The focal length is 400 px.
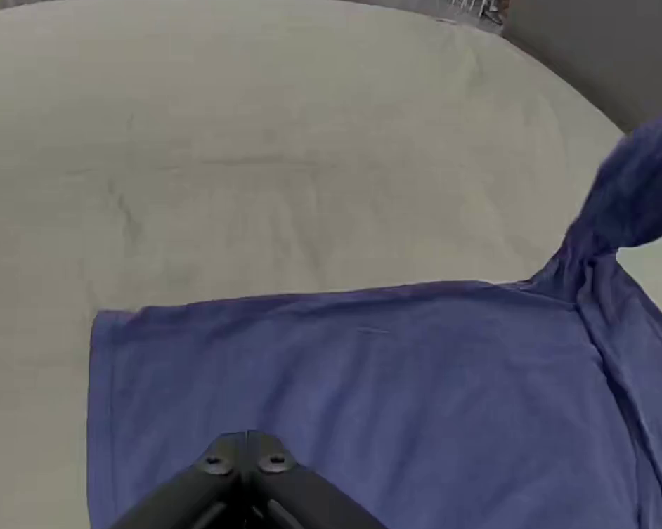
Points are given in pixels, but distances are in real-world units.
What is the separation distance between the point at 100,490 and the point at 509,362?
306 mm

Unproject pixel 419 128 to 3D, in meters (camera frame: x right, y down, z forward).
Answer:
(0.128, -0.187, 0.536)

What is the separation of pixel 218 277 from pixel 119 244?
9.0cm

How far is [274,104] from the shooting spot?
1.629ft

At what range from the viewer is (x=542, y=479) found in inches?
9.53

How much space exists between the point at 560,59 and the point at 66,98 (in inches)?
50.44

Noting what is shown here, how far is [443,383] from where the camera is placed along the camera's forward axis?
280 millimetres

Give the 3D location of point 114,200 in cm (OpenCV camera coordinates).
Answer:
(-19.6, -6.0, 32.5)

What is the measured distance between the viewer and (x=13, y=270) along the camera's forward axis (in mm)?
251

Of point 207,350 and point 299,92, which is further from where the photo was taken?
point 299,92

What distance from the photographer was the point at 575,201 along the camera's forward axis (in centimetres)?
52.1

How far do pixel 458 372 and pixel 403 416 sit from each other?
0.197 feet

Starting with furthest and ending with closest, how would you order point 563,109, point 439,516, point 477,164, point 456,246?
point 563,109 → point 477,164 → point 456,246 → point 439,516

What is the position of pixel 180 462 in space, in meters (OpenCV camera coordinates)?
(-0.082, 0.117, 0.203)

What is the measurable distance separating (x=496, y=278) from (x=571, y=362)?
106mm

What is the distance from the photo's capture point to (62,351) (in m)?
0.225

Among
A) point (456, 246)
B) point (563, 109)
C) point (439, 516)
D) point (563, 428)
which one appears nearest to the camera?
point (439, 516)

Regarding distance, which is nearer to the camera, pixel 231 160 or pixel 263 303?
pixel 263 303

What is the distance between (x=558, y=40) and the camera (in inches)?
39.25

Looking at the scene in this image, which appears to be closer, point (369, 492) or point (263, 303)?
point (369, 492)

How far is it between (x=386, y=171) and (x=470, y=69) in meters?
0.542

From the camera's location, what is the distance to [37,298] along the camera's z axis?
243 mm

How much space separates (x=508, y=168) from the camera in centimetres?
52.1
